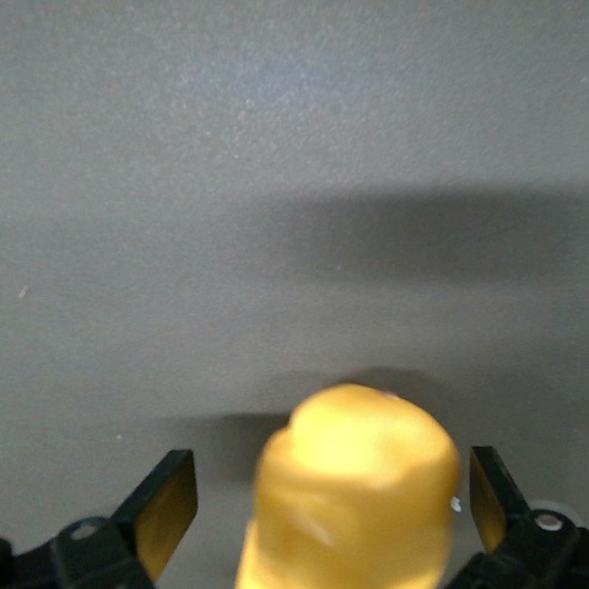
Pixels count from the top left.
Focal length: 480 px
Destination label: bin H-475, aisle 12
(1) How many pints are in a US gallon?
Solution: Eight pints.
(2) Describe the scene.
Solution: A smooth, rounded yellow object sits at the bottom of the view, between two black gripper fingers. Behind it is a mostly bare grey surface with soft dark shadows and a few tiny specks.
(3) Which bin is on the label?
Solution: The label says bin H-475.
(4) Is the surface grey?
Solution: Yes, it's grey.
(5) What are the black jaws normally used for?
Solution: They are used to grip and hold objects so they can be picked up or moved.
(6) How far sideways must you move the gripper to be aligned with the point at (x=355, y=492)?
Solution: Close to 0.8 centimeters to the right.
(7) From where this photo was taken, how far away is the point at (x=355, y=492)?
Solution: Somewhere near 13.2 centimeters.
